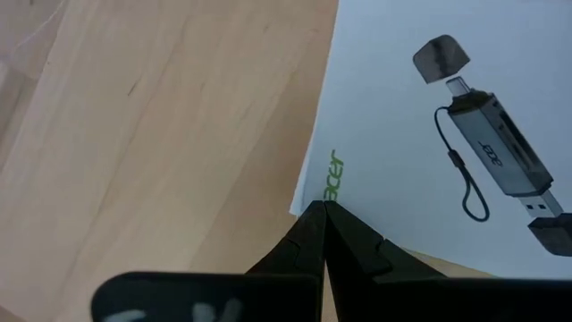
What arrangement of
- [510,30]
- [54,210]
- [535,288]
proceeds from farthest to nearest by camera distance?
[54,210]
[510,30]
[535,288]

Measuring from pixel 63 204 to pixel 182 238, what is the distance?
0.05m

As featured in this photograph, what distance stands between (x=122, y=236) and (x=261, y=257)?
0.05m

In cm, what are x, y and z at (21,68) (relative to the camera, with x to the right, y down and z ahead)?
(-9.8, -3.5, 10.5)

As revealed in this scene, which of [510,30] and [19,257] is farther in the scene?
[19,257]

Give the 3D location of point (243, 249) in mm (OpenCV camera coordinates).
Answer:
(-17, 32, 108)

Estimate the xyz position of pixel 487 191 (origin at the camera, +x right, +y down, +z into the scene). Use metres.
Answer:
(0.064, 0.009, 0.092)

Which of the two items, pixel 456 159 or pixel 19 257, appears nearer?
pixel 456 159

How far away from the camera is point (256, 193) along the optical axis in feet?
0.35

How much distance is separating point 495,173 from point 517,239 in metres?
0.02

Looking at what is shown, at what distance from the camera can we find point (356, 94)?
0.09 meters

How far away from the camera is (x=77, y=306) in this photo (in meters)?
0.12

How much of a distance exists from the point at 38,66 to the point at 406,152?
0.437ft

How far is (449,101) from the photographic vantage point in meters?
0.09

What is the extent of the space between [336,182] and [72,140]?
0.10 m

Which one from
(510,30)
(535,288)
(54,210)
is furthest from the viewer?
(54,210)

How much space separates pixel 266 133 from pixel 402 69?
0.05 m

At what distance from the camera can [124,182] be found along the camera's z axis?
0.11 m

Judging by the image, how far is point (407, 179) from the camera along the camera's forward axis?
0.09 metres

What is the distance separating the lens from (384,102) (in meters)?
0.09

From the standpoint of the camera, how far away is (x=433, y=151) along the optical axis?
3.64 inches

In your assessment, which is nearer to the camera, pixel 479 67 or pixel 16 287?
pixel 479 67

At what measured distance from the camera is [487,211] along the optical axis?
0.09m
